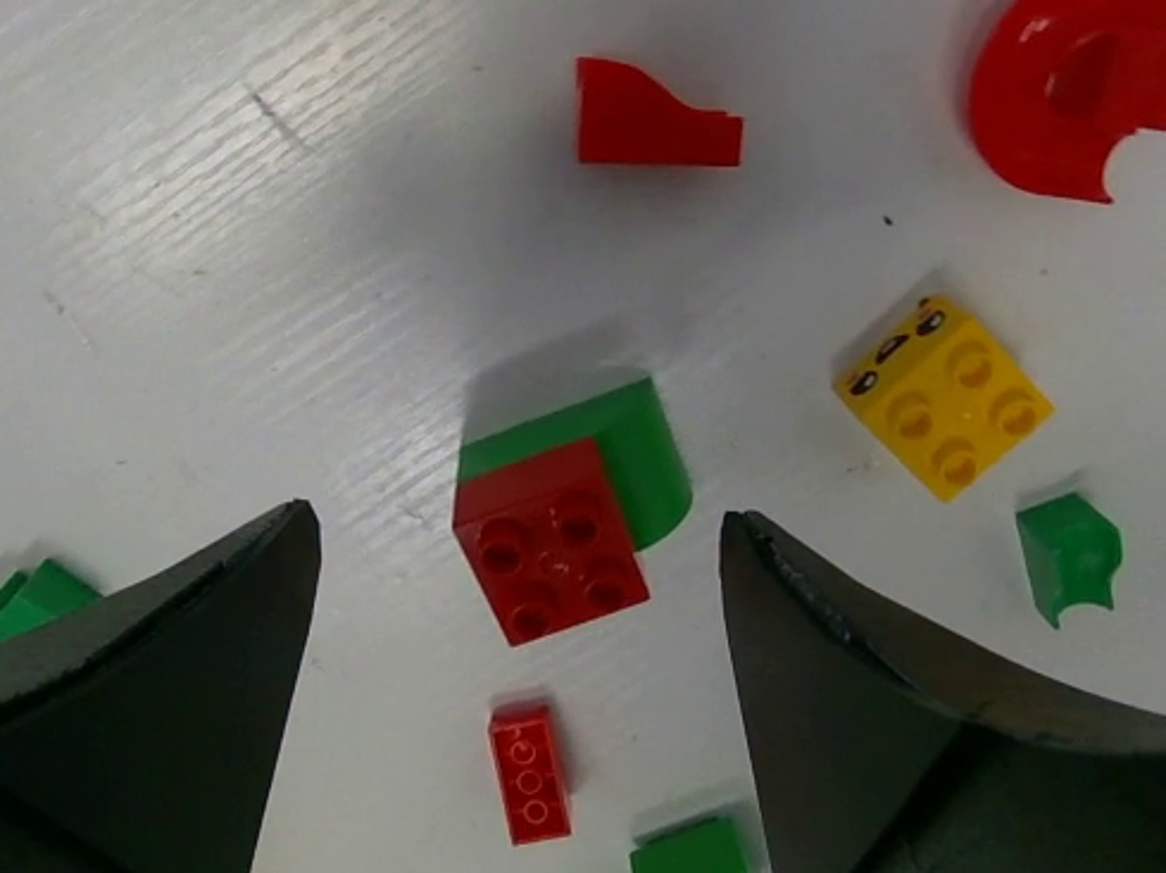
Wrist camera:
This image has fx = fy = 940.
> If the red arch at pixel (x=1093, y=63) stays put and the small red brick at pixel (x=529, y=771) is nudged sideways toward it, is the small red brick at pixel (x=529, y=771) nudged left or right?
right
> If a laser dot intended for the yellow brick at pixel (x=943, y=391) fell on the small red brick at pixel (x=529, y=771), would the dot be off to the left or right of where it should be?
left
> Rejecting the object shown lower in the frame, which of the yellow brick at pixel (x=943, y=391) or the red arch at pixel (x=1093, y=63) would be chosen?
the red arch
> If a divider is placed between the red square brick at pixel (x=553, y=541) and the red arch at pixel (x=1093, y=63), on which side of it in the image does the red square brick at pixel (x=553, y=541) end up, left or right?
left
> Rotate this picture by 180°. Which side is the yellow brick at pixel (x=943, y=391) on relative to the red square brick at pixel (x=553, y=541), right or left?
left
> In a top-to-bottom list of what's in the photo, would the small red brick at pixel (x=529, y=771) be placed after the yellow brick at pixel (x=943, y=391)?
yes
